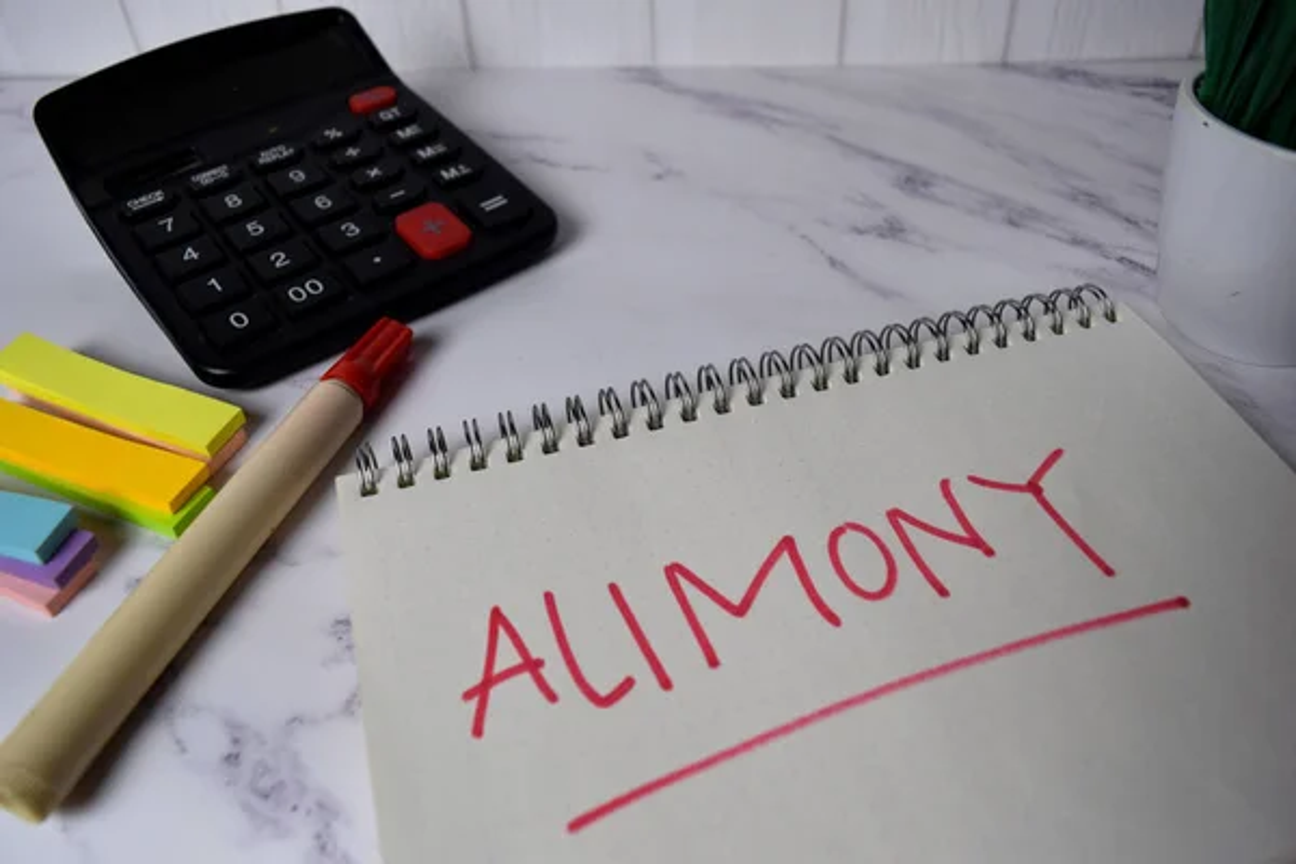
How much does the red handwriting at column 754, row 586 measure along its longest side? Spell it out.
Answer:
fourteen centimetres
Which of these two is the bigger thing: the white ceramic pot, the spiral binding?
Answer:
the spiral binding
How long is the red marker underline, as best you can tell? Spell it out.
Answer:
thirteen centimetres
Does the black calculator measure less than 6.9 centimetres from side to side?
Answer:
no
